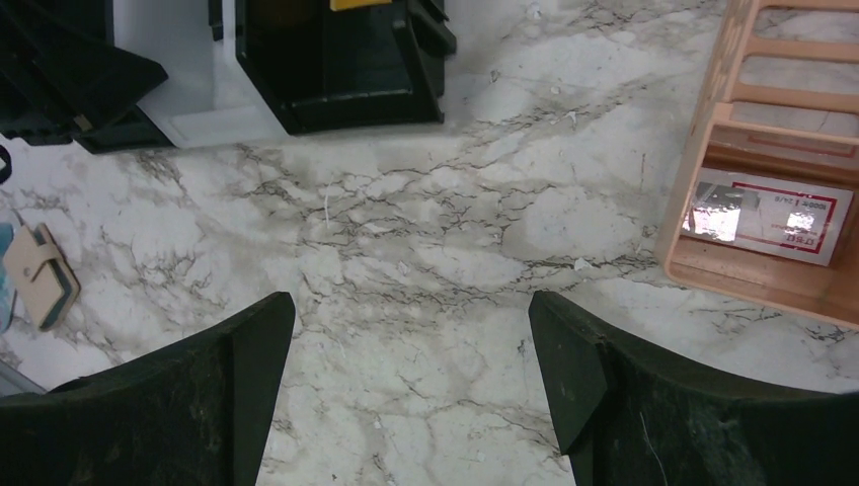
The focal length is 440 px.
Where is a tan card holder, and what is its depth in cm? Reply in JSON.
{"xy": [33, 262], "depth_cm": 48.7}
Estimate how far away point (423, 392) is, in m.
0.318
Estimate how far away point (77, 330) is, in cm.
49.4
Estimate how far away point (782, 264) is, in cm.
22.6
